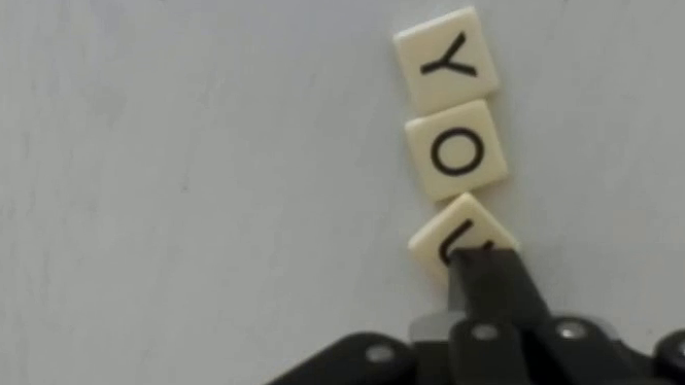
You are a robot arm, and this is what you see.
From the viewpoint of this photo, the surface at 431,197 is 17.0 cm away.
The photo places the surface at 257,45 at a depth of 17.0 cm.
The nearer to the camera, of the surface at 657,363 and the surface at 199,63, is the surface at 657,363.
